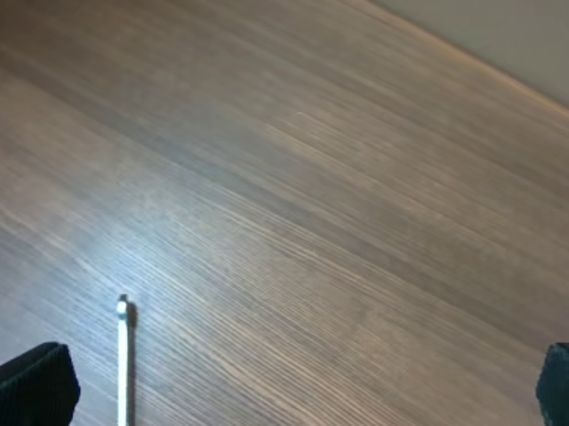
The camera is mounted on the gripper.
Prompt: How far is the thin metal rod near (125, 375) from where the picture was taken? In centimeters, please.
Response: ~34.3 centimeters

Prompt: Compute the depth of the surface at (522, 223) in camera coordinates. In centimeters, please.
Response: ~41.0 centimeters

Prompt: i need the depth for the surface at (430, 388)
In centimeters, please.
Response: ~35.2 centimeters

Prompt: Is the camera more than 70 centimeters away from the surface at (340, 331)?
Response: no

